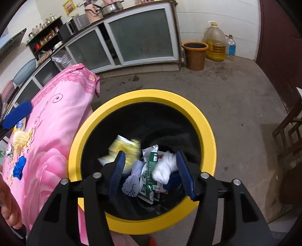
the point at (x=160, y=50) depth value = 939 millimeters
the yellow-rimmed bin @ (x=143, y=98) range from camera = 248 millimeters
the point at (x=188, y=135) depth from viewpoint = 214 millimeters
